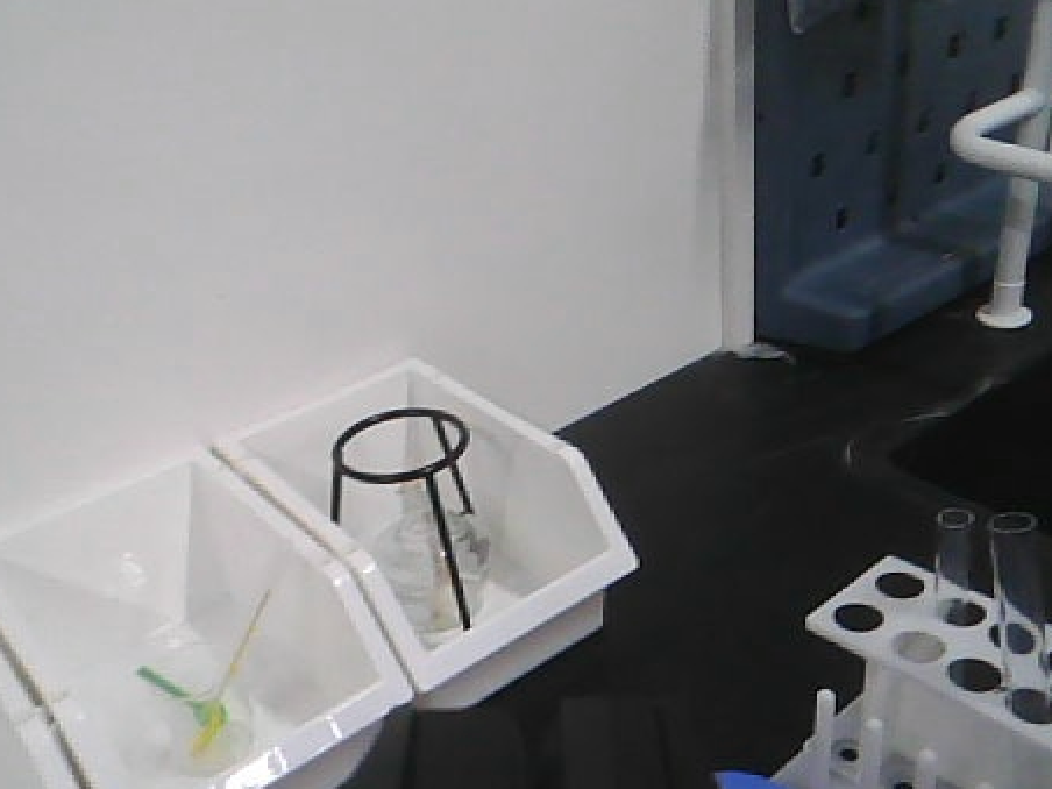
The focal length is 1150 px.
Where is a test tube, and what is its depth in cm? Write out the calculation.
Position in the image: (1013, 529)
Endpoints: (1010, 512), (1034, 722)
Size in pixels = √((1034 - 1010)² + (722 - 512)²) = 211 px
Real size ≈ 9.2 cm
Distance = focal length × real size / size in pixels = 1150 × 9.2 / 211 = 50.1 cm
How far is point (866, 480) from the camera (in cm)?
85.8
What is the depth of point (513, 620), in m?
0.645
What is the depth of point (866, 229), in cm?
103.5
